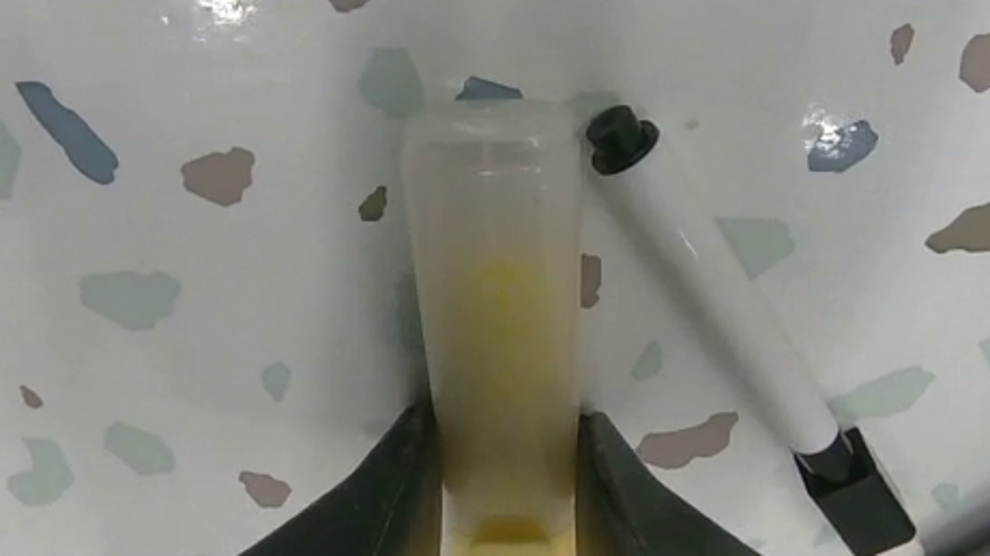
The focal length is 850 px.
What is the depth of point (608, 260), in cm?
13.1
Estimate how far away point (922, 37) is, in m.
0.111
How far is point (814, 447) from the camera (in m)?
0.148
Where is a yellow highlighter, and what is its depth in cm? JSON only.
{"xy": [490, 166], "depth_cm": 10.8}
